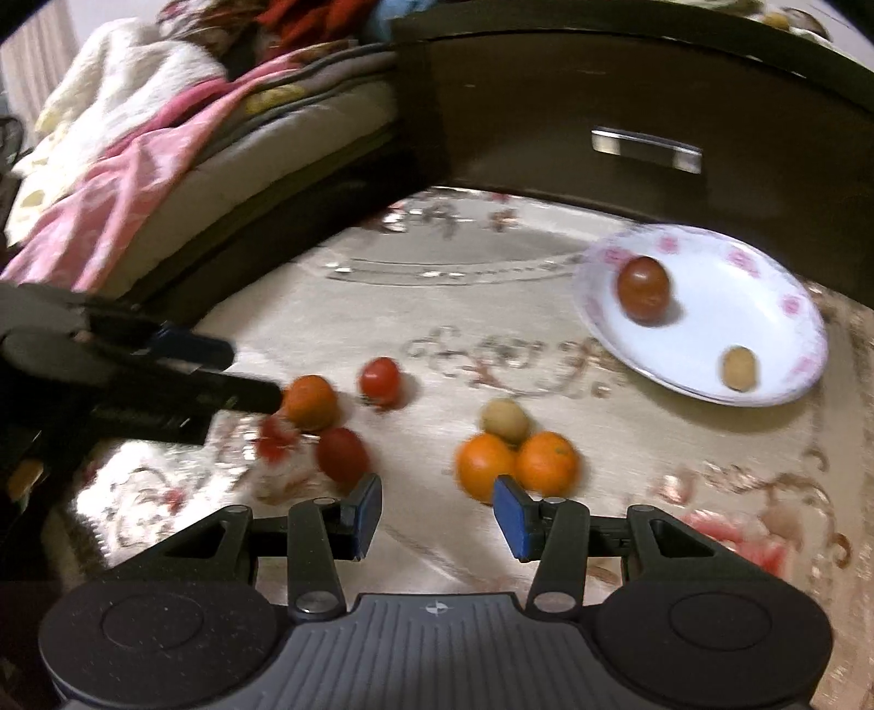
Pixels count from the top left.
> Imagine looking back at the camera from the far side of the scene. Would the red fruit seen at (341, 454) be on your left or right compared to the pale yellow fruit seen at (502, 418)?
right
> Suppose the pale yellow fruit seen at (502, 418) and the red fruit seen at (341, 454) trade spots. Would the pale yellow fruit seen at (502, 418) then be the one farther right in the image?
no
